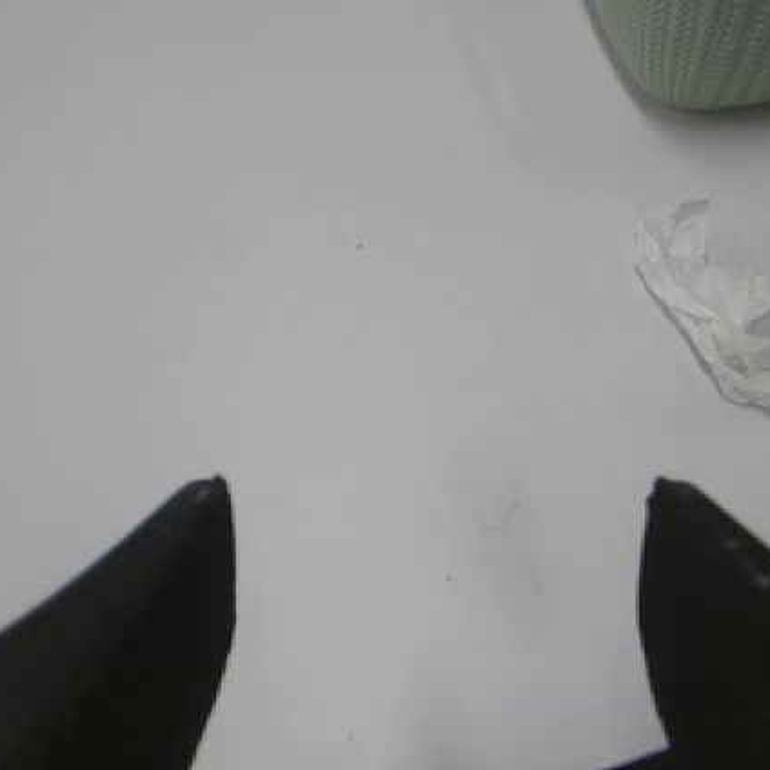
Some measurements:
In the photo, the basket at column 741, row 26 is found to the right of the gripper.
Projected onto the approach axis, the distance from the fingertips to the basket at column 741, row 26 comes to 267 millimeters.
